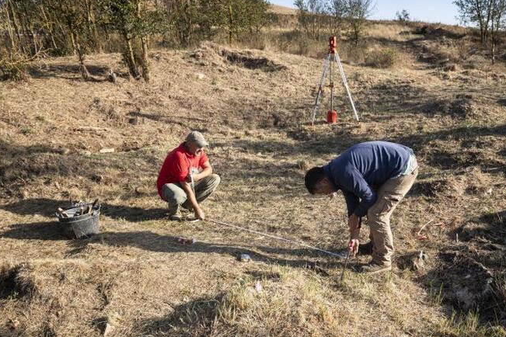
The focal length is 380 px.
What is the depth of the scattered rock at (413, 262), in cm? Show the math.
Edges: (396, 263), (427, 263)
Physical span ≈ 34.4 cm
Apparent span = 427 - 396 = 31 px
Distance = focal length · physical span / apparent span = 380 · 34.4 / 31 = 421.7 cm
